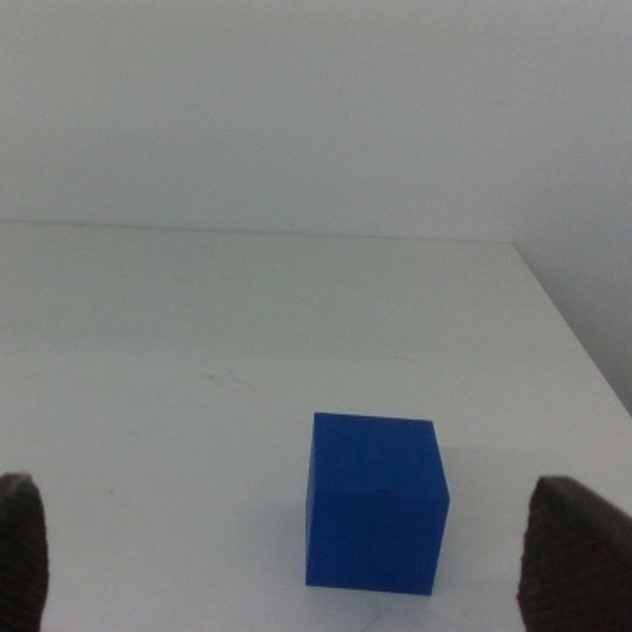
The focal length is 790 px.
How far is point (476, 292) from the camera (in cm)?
56.3
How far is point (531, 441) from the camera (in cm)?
40.5
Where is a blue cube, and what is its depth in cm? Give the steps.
Location: (376, 501)
Edge pixels: (370, 591), (384, 418)
Size in the image = √((384 - 370)² + (591 - 418)²) = 174 px
Real size ≈ 6.8 cm
Depth = focal length × real size / size in the image = 790 × 6.8 / 174 = 30.9 cm
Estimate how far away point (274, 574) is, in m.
0.320
